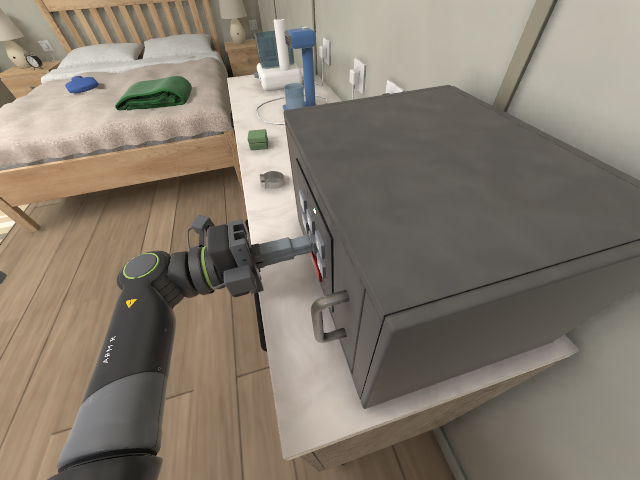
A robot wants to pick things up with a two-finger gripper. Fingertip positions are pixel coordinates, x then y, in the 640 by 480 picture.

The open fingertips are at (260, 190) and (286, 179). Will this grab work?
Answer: No

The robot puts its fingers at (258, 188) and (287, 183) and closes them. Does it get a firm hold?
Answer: Yes

